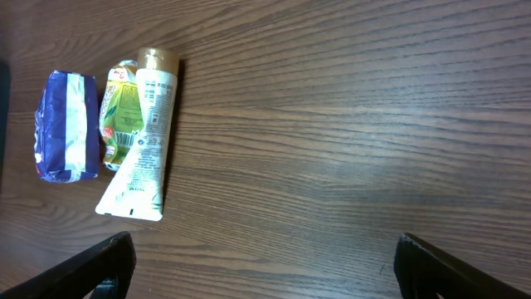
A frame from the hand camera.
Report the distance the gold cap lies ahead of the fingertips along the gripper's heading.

25.2 centimetres.

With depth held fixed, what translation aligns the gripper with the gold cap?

Left by 12.1 centimetres, then up by 3.6 centimetres.

